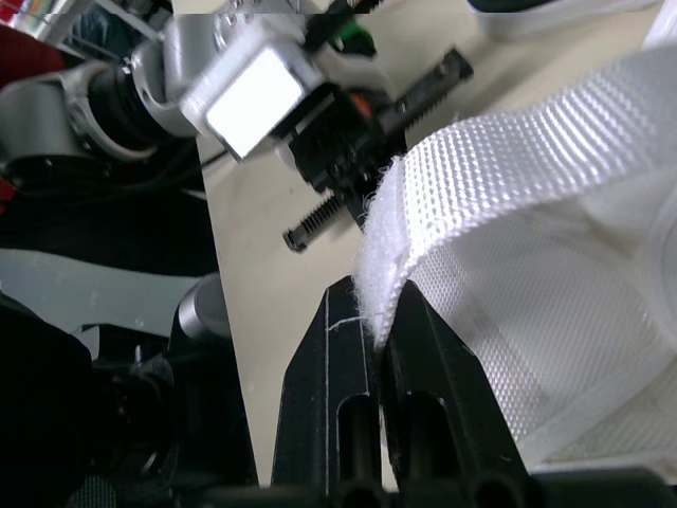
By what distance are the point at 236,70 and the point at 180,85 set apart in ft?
0.402

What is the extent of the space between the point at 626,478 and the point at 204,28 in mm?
263

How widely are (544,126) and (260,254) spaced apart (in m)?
0.239

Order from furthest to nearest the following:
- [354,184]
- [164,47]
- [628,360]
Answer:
1. [164,47]
2. [354,184]
3. [628,360]

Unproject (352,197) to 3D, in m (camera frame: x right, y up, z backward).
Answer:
(0.005, 0.027, -0.192)

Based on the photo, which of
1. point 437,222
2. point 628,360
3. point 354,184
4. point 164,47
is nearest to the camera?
point 437,222

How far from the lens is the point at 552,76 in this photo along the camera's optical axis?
0.207 m

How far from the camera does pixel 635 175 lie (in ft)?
0.204

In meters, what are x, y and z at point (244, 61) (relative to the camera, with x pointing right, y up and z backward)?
(-0.031, 0.062, -0.132)

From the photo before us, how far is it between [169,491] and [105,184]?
0.866 ft

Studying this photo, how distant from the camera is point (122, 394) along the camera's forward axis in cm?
33.6

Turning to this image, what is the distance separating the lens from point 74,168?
0.938 feet

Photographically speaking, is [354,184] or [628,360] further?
[354,184]

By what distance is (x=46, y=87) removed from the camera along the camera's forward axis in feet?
0.865

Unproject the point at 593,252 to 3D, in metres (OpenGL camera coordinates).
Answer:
(0.077, 0.001, -0.125)

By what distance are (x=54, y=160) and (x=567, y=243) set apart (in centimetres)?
30.6

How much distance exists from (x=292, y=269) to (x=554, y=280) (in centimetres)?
17.3

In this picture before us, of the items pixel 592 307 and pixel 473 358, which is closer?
pixel 473 358

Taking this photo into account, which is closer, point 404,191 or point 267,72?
point 404,191

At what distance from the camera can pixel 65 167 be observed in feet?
0.923

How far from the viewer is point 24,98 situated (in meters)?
0.260

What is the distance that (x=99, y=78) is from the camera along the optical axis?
25.8cm

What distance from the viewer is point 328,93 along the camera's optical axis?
176mm
